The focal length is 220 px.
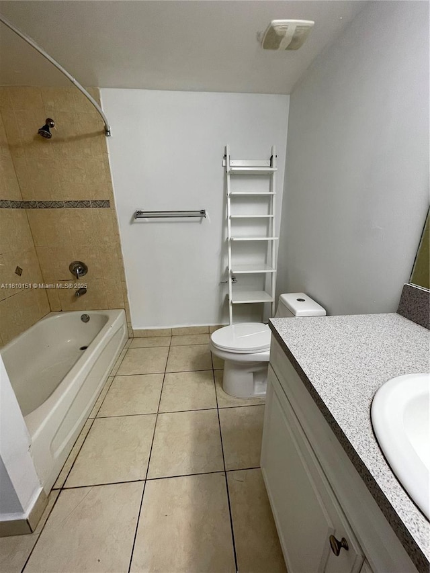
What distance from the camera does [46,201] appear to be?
76.1 inches

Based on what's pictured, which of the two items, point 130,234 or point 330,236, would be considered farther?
point 130,234

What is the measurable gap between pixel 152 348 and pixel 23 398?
976 millimetres

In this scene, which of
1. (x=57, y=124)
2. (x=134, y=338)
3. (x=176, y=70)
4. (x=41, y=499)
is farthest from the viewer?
(x=134, y=338)

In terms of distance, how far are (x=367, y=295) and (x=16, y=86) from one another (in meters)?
2.74

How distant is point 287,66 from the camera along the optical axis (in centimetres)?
147

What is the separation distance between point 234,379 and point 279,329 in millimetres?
924

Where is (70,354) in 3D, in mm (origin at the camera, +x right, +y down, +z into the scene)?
(-1295, 607, 2012)

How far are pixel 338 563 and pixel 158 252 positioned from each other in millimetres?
2049

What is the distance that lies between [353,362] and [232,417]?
1060 mm

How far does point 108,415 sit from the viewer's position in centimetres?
148

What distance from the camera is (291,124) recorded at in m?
1.83

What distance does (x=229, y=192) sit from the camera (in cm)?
190

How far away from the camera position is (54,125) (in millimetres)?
1722

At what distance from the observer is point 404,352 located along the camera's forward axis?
0.69 metres

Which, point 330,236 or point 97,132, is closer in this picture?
point 330,236

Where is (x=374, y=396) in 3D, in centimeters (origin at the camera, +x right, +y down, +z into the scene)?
(37, 26, 52)

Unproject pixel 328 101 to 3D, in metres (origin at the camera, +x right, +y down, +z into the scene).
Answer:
(0.67, -1.10, 1.34)

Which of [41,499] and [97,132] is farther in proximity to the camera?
[97,132]

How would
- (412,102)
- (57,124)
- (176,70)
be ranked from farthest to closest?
(57,124), (176,70), (412,102)

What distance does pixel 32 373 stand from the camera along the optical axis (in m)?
1.78

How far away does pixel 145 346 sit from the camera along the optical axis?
87.6 inches

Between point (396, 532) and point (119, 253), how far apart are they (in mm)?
2229
